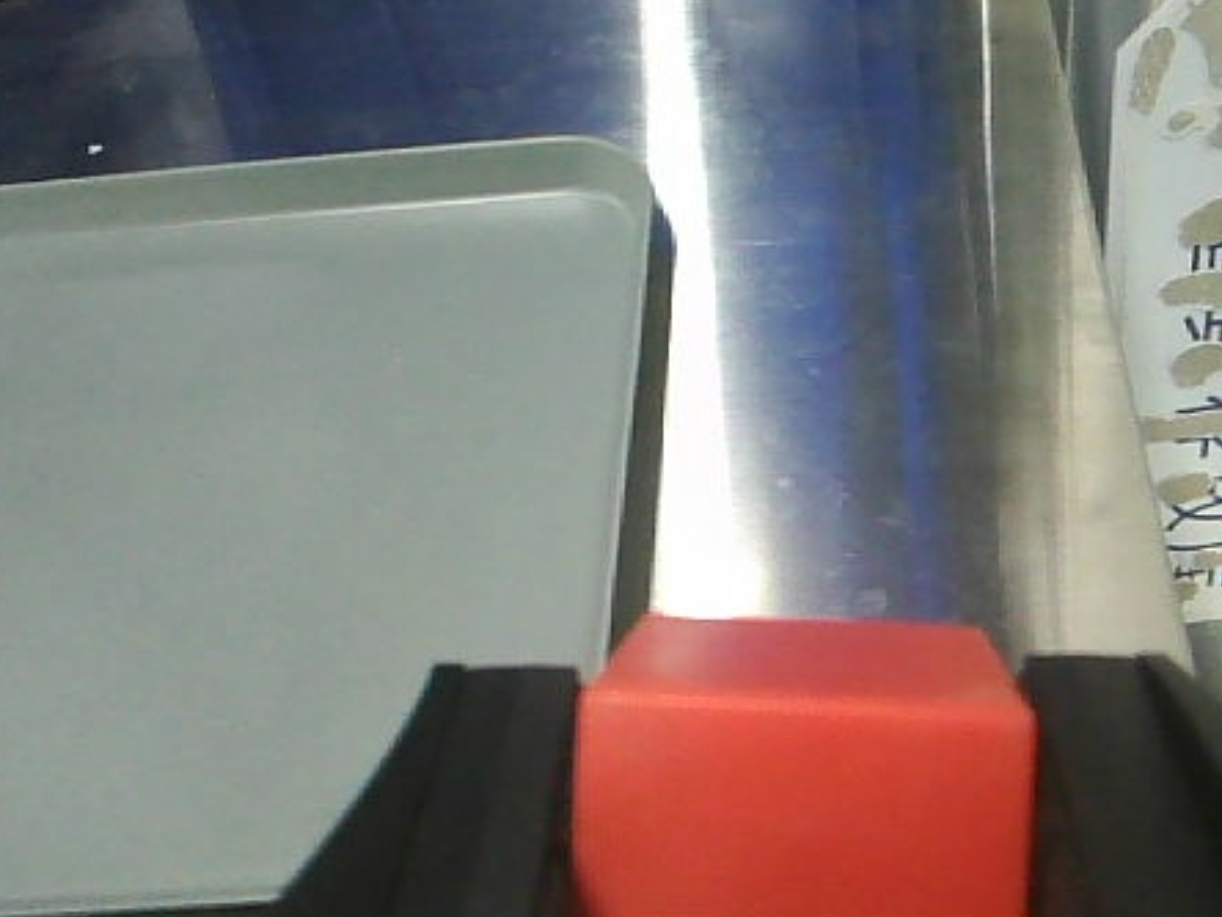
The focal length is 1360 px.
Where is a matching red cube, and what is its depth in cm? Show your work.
Location: (805, 857)
Opposite edges: (573, 852), (1030, 852)
Span in pixels = 1030 - 573 = 457 px
Real span: about 3.2 cm
Depth = focal length * real span / span in pixels = 1360 * 3.2 / 457 = 9.5 cm
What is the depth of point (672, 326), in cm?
40.2
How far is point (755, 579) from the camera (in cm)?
33.9
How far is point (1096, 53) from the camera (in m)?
0.831
